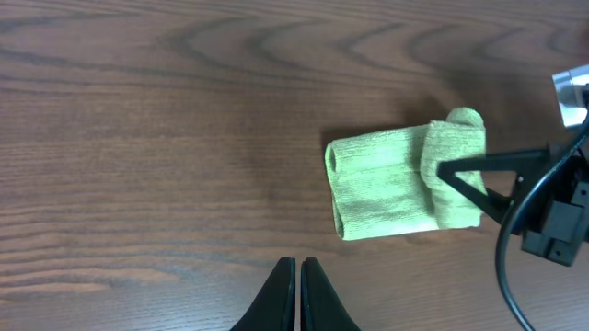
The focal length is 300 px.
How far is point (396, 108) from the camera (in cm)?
36.7
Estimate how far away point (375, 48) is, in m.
0.382
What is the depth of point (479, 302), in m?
0.331
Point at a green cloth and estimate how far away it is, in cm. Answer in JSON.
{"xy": [393, 199], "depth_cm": 31.7}
